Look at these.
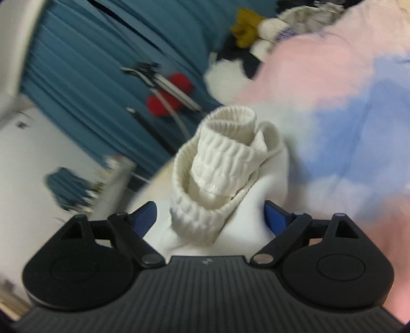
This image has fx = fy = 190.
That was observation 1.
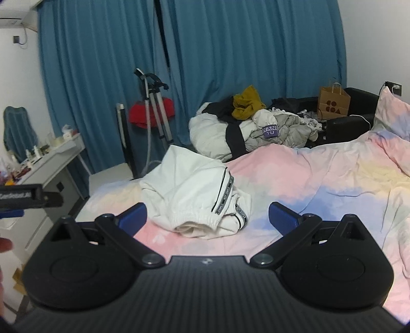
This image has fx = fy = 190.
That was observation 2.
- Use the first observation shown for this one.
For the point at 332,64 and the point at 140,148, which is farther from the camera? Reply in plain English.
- The point at 140,148.
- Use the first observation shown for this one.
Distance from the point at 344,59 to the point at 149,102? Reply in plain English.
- Around 1.44 metres, point to point.
